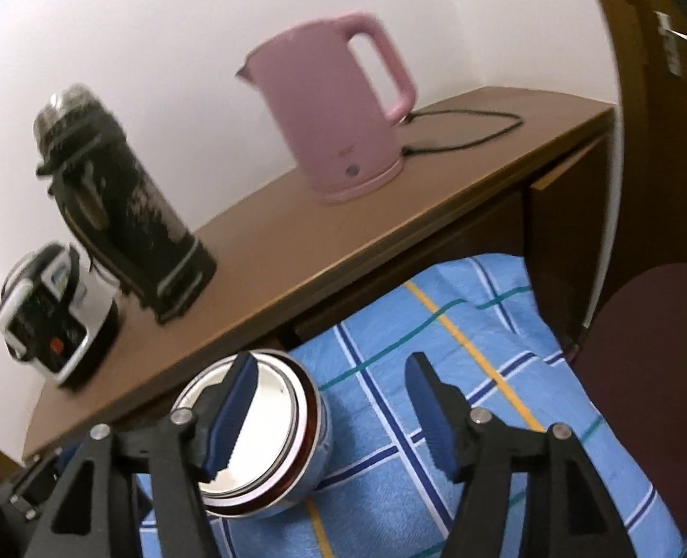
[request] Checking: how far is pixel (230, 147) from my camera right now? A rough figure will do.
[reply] 0.53m.
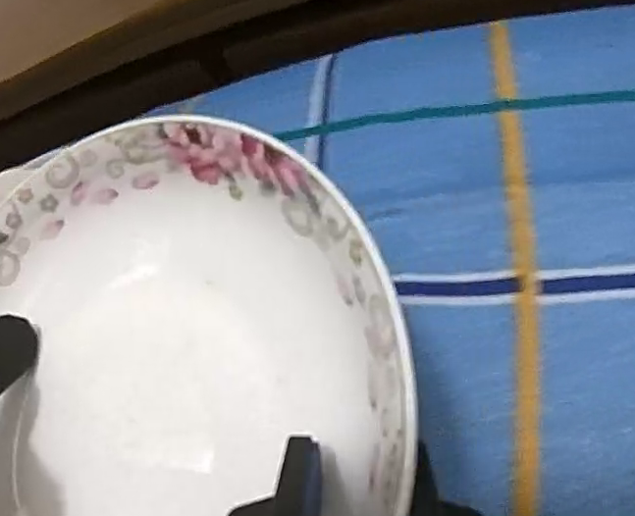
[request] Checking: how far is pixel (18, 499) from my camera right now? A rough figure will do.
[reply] 0.16m.
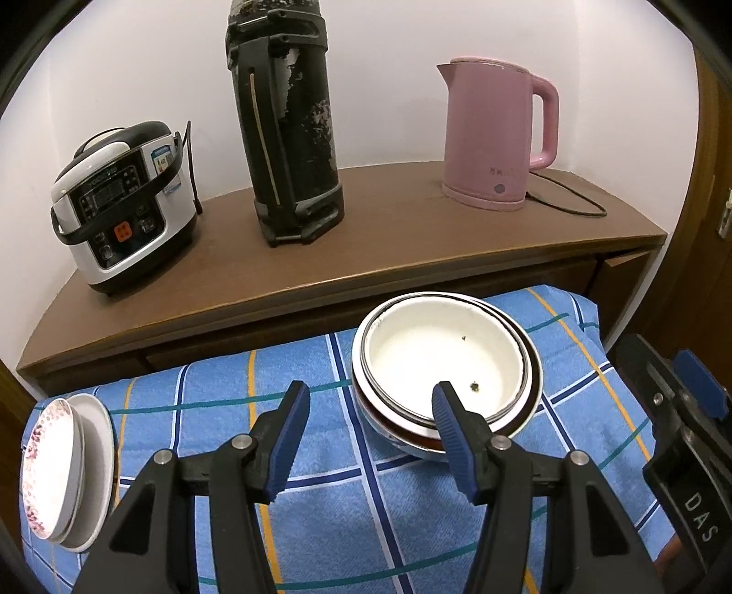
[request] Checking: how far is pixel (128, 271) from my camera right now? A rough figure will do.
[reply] 0.25m.
